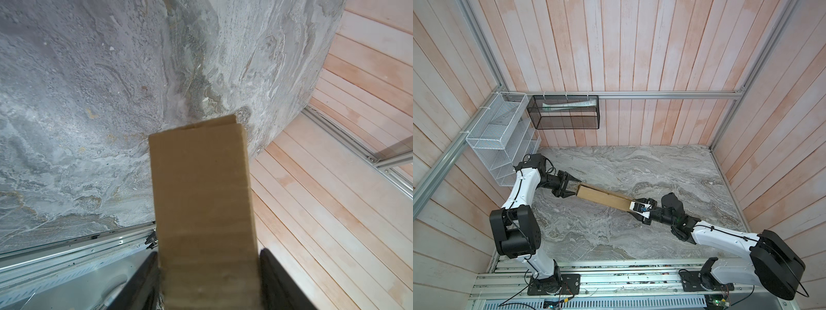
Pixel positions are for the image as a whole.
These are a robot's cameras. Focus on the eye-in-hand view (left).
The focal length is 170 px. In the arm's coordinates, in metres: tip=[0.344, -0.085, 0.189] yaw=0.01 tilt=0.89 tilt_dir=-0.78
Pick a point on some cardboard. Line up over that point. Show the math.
Cardboard: at (202, 200)
Going straight down, the gripper lands at: (207, 260)
Offset right in the image ≈ 0.013 m, after correcting for the viewing angle (in raw pixels, the point is left of the landing spot)
Offset up in the image ≈ 0.021 m
Image right, in the arm's axes = (cos(yaw), sin(yaw)) = (cos(0.01), sin(0.01)) = (1.000, 0.010)
Image up, in the arm's axes = (-sin(yaw), cos(yaw)) = (-0.010, 1.000)
Move = offset right · image right + offset up · image up = 0.013 · (1.000, 0.010) + 0.021 · (-0.010, 1.000) = (0.013, 0.021) m
Target = tip + move = (0.344, -0.085) + (0.013, 0.021) = (0.357, -0.064) m
Length of the move = √(0.013² + 0.021²) = 0.025 m
Lined up to begin with (within 0.02 m)? 0.025 ≥ 0.02, so no
